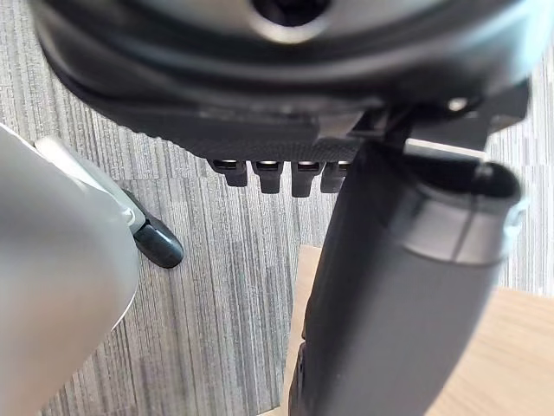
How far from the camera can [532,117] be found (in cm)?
98.4

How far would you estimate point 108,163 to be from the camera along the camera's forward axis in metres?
0.515

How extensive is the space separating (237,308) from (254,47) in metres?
0.643

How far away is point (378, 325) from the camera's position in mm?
52

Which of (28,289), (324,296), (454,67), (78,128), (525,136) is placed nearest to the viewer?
(454,67)

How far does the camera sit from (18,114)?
1.505ft

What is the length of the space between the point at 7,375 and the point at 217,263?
0.507 meters

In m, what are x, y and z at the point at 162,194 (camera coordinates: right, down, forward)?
(-0.268, -0.057, 0.552)

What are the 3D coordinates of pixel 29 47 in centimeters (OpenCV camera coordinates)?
(-47.2, -31.7, 45.6)

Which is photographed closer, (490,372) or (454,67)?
(454,67)

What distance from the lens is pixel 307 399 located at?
78mm

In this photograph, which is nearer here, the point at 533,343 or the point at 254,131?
the point at 254,131

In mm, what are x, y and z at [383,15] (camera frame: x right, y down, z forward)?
(13, -28, 35)

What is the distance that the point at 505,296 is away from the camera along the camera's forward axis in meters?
0.221

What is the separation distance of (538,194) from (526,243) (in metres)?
0.203

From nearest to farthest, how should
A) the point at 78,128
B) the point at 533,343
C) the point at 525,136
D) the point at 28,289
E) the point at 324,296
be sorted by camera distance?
the point at 324,296 → the point at 28,289 → the point at 533,343 → the point at 78,128 → the point at 525,136

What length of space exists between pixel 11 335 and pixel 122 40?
0.133 m

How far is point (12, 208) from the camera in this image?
146 mm

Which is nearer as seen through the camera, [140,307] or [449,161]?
[449,161]

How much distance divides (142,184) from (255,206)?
0.244 m

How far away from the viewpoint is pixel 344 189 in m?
0.062

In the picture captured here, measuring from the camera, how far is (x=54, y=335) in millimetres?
133

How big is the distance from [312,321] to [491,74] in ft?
0.208
